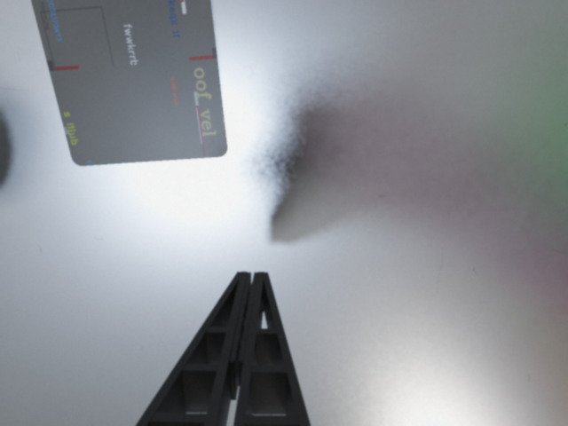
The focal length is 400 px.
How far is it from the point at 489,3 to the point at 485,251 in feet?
0.27

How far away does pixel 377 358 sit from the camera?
0.540 feet

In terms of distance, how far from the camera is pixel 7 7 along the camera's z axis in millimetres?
123

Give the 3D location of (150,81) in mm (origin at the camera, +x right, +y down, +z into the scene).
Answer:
(-43, -42, 128)

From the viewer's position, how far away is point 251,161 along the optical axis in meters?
0.14

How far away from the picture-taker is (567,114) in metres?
0.13

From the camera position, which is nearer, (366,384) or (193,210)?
(193,210)

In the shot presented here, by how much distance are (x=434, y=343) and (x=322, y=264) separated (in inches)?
2.28

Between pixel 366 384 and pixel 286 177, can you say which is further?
pixel 366 384

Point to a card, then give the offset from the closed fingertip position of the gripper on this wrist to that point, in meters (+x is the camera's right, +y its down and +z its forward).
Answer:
(134,79), offset (-0.038, -0.065, 0.008)

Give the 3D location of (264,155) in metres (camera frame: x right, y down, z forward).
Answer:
(-0.007, -0.019, 0.136)

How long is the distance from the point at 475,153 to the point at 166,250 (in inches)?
4.48

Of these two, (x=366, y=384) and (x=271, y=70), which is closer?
(x=271, y=70)

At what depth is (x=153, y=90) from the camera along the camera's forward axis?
0.424 feet

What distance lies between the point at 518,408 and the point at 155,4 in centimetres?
20.8

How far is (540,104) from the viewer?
0.13m

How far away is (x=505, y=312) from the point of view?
0.16 meters

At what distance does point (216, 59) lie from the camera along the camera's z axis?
0.412 feet
